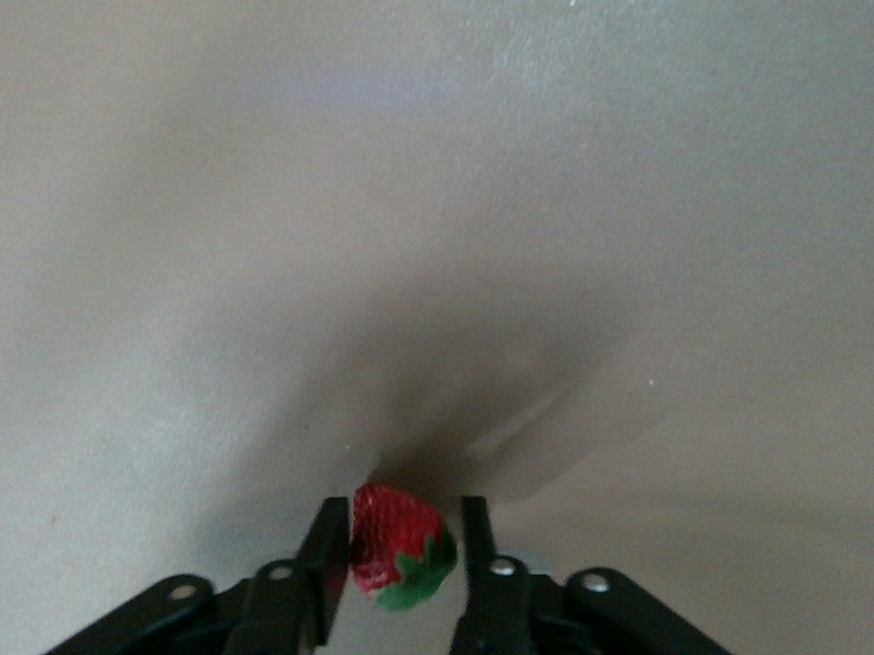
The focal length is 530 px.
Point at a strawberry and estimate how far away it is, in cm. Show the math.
Pixel: (402, 556)
Opposite edges: (399, 608), (408, 493)
Span in pixels = √((408 − 399)² + (608 − 493)²) = 115 px
Physical span ≈ 3.1 cm
Distance from the camera = focal length × physical span ÷ span in pixels = 530 × 3.1 ÷ 115 = 14.3 cm
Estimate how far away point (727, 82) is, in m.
0.13
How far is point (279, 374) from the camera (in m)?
0.16
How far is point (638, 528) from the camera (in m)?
0.17
